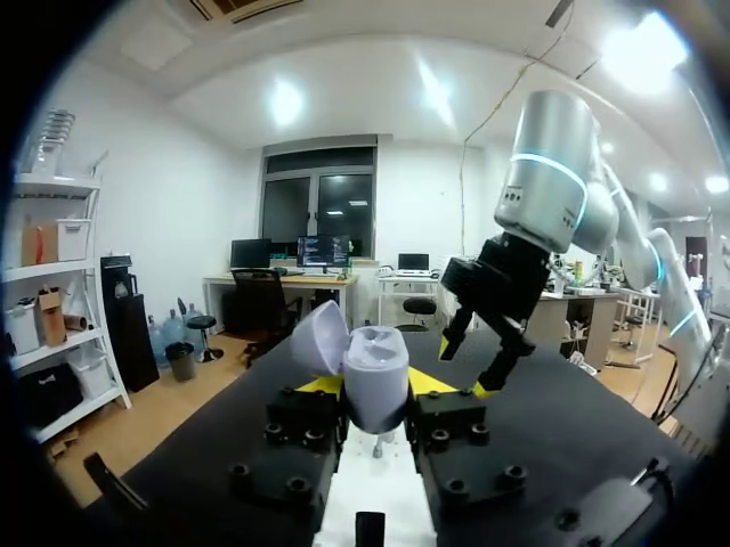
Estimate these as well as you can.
Seen from the camera, the surface at (397,90) lies at a depth of 1.69 meters.
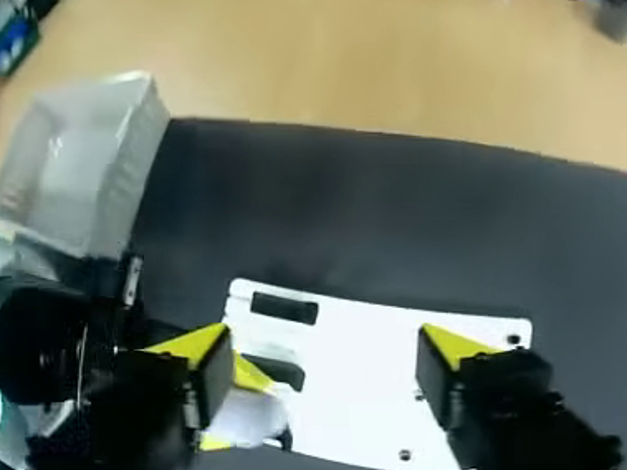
Seen from the camera, the board at (373,376) lies at a depth of 0.30 meters.
